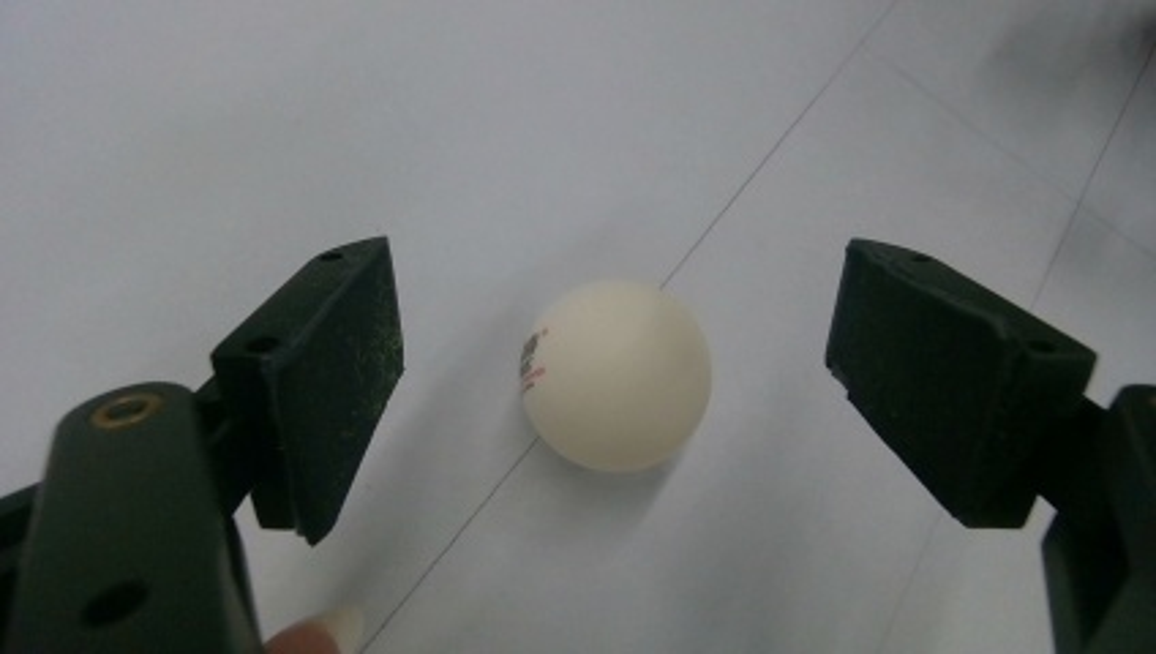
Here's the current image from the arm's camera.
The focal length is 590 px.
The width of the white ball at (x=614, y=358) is 3.7 centimeters.
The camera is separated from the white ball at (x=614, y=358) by 10.8 centimeters.
